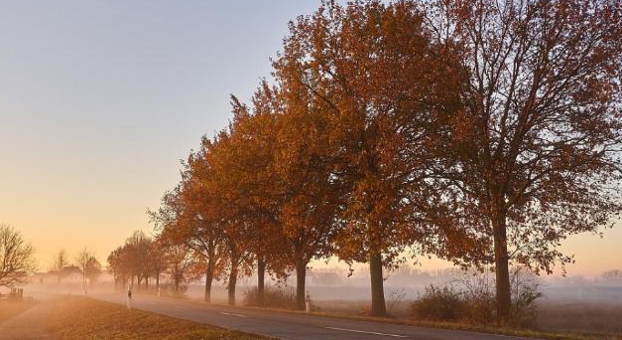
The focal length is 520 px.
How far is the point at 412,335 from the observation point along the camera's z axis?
1556cm

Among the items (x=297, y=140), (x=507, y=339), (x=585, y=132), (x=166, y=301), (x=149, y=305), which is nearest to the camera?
(x=507, y=339)

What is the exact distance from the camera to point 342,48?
24453mm

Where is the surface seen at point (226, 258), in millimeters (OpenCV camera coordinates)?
(-6852, 7195, 41918)

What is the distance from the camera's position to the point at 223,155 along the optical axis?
31.3 meters

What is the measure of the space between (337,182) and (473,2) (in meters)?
10.1

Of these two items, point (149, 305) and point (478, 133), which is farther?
point (149, 305)

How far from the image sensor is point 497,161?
67.2 ft

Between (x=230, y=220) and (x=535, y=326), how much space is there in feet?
71.6

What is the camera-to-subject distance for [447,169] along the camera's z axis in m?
23.0

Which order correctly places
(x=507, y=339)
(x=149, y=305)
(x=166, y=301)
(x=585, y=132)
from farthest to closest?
1. (x=166, y=301)
2. (x=149, y=305)
3. (x=585, y=132)
4. (x=507, y=339)

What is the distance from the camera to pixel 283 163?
79.1 ft

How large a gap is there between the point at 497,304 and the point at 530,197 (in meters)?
4.31

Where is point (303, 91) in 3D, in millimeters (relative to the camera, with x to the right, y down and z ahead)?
(-409, -3930, 26130)

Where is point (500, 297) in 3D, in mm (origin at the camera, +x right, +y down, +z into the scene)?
(7260, 4889, 20256)

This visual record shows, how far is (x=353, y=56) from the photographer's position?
2371 cm

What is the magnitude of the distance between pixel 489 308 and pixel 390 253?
448 cm

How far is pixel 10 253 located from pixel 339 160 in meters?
63.3

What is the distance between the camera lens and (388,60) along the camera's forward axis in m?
22.1

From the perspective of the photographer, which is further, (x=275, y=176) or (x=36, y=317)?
(x=36, y=317)

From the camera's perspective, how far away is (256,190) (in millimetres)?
28960

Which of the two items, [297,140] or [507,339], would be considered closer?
[507,339]

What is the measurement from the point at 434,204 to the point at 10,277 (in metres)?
67.6
